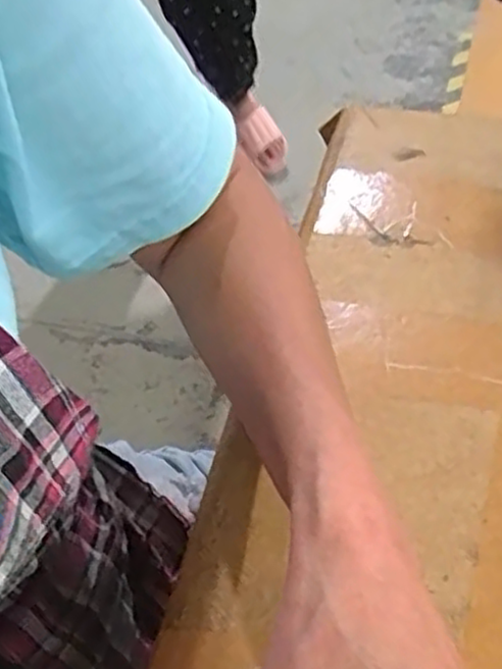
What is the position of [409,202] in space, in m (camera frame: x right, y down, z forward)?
(0.094, -0.073, 0.445)

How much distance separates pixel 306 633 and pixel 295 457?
0.209ft

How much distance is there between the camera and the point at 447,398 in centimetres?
33.9

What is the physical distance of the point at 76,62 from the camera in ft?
0.88

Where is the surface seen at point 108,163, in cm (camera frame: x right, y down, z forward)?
(-5.2, -5.9, 29.6)

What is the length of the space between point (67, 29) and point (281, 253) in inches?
4.32

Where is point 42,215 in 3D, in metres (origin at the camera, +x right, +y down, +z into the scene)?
(-0.079, -0.041, 0.302)

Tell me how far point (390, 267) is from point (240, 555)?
0.627 feet

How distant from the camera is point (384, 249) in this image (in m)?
0.42

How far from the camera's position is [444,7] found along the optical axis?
2.67m

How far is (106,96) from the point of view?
279 mm

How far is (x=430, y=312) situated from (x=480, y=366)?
0.04 metres

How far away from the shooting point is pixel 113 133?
11.32 inches

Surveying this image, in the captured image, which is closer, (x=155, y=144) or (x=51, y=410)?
(x=51, y=410)

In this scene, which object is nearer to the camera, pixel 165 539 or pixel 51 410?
pixel 51 410

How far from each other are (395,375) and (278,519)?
0.10 m

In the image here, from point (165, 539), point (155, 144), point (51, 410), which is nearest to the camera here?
point (51, 410)

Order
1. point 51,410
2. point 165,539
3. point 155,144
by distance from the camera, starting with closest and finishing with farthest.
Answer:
point 51,410
point 155,144
point 165,539

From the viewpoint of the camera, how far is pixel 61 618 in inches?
12.80

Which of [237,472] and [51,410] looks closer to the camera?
[51,410]

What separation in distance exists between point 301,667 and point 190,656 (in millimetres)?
111

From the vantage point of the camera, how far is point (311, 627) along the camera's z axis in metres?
0.16

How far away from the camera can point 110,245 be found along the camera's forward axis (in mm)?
333
